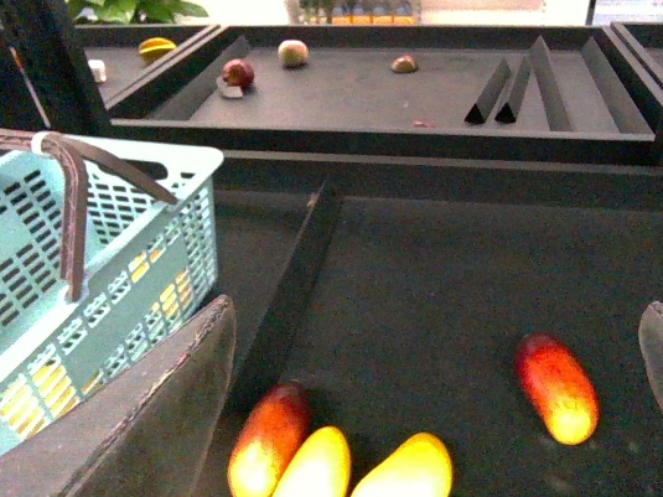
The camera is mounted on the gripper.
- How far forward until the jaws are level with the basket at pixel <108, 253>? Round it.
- ~27 centimetres
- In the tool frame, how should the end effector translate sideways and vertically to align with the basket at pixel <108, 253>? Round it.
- 26 centimetres to the left, 18 centimetres down
